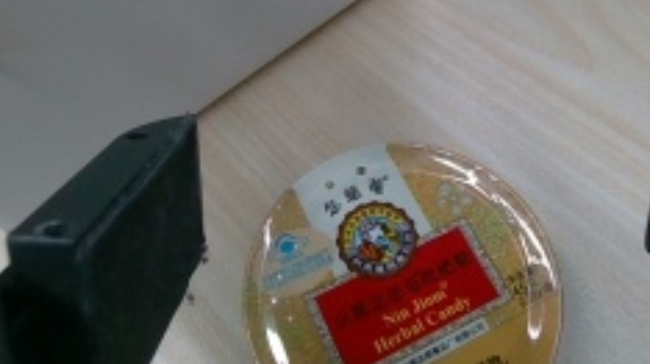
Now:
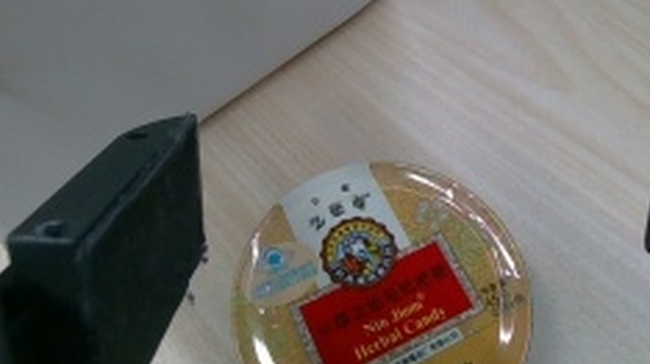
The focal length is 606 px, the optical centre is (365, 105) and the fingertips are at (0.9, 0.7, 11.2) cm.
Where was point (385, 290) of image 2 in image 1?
[405, 279]
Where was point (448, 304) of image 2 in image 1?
[473, 293]
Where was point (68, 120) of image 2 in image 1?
[68, 104]
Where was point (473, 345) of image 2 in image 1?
[500, 337]
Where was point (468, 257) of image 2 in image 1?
[492, 243]
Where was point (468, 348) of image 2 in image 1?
[494, 340]
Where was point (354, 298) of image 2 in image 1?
[372, 288]
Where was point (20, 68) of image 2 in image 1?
[16, 47]
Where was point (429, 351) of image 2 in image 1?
[453, 343]
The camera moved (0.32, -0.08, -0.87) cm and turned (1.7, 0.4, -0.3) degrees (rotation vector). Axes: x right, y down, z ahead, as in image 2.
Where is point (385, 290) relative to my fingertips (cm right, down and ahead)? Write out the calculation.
Match in image 1: (405, 279)
Lens distortion: small
Corrected for the turn = (405, 279) rotated by (-1.7, -0.4, 0.3) degrees = (400, 299)
Shift in x = 400 - 385 = 15 px
Pixels from centre = 400 - 365 = 35 px
Depth = (focal length * move right - pixels from centre * move ahead) / shift = (606 * 0.32 - 35 * (-0.87)) / 15 = (193.92 - (-30.45)) / 15 = 224.37 / 15 = 15.0 cm
Right of the camera = (x - centre x) * depth / focal length = (385 - 365) * 15.0 / 606 = 0.5 cm
Down from the camera = (y - centre y) * depth / focal length = (290 - 105) * 15.0 / 606 = 4.6 cm
From the fingertips = (right, down, depth) - fingertips = (0.5, 4.6, 15.0) - (0.9, 0.7, 11.2) = (-0.4, 3.9, 3.8) cm
Between the fingers? no
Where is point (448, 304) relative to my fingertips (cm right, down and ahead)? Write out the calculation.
Match in image 1: (473, 293)
Lens distortion: small
Corrected for the turn = (473, 293) rotated by (-1.7, -0.4, 0.3) degrees = (469, 313)
Shift in x = 469 - 448 = 21 px
Pixels from centre = 469 - 365 = 104 px
Depth = (focal length * move right - pixels from centre * move ahead) / shift = (606 * 0.32 - 104 * (-0.87)) / 21 = (193.92 - (-90.48)) / 21 = 284.4 / 21 = 13.5 cm
Right of the camera = (x - centre x) * depth / focal length = (448 - 365) * 13.5 / 606 = 1.8 cm
Down from the camera = (y - centre y) * depth / focal length = (304 - 105) * 13.5 / 606 = 4.4 cm
From the fingertips = (right, down, depth) - fingertips = (1.8, 4.4, 13.5) - (0.9, 0.7, 11.2) = (0.9, 3.7, 2.3) cm
Between the fingers? no
